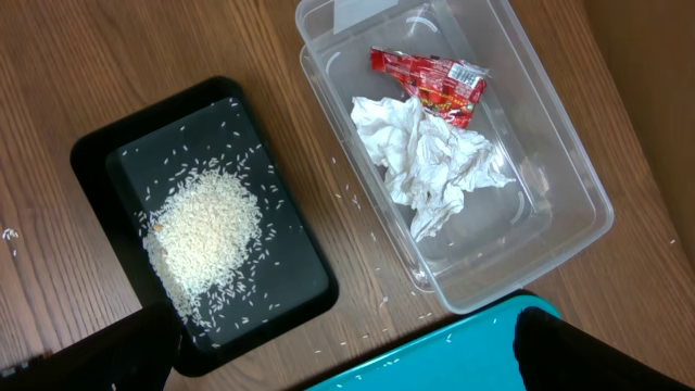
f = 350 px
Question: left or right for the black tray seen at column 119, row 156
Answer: left

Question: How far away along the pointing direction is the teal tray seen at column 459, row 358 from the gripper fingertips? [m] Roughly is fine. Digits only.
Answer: 0.22

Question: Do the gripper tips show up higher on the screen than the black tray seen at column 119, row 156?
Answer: no

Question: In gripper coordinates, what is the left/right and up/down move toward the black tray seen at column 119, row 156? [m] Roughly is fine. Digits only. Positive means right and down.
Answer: [-0.25, 0.06]

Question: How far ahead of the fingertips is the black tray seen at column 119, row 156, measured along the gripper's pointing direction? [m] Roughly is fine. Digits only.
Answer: 0.30

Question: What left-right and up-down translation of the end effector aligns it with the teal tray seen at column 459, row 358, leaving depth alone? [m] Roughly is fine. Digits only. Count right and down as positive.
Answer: [0.13, 0.28]

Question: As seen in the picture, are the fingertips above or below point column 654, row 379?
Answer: above

